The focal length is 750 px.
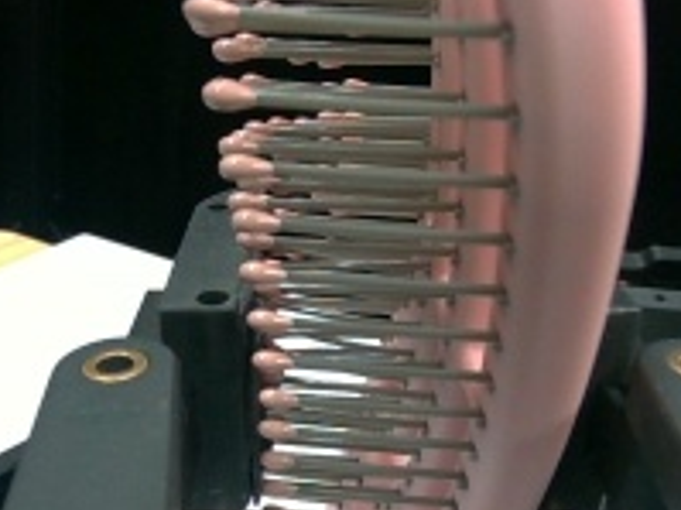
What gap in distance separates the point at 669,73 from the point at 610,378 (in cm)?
104.6

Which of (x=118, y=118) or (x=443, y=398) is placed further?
(x=118, y=118)

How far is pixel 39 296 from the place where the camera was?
0.490 m

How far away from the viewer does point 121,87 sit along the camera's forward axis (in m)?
1.368

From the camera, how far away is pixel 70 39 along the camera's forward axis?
1.389 m

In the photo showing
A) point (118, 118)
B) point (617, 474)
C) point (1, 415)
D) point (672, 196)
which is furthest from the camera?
point (118, 118)

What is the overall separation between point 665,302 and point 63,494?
0.734 ft

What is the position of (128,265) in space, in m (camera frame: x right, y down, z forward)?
(-0.160, 0.008, 0.556)

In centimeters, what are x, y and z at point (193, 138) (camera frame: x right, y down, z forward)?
(-26.4, -20.8, 133.1)

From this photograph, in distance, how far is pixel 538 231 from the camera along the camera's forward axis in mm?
64

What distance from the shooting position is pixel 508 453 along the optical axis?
2.96 inches

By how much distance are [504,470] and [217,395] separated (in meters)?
0.033

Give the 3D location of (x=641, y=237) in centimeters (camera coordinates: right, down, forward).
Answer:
(42.9, -2.4, 107.4)

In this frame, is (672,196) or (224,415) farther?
(672,196)

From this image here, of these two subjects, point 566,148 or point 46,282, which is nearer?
point 566,148

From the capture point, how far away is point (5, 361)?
0.414 metres

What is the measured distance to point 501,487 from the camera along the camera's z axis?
7.8 centimetres

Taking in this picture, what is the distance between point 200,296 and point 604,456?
0.050 m

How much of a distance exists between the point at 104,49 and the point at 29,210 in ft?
1.155

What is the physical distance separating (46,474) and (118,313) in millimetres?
441

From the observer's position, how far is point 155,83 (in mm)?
1337

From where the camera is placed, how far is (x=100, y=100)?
4.576ft

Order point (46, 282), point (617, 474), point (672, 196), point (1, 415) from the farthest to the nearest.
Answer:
point (672, 196), point (46, 282), point (1, 415), point (617, 474)
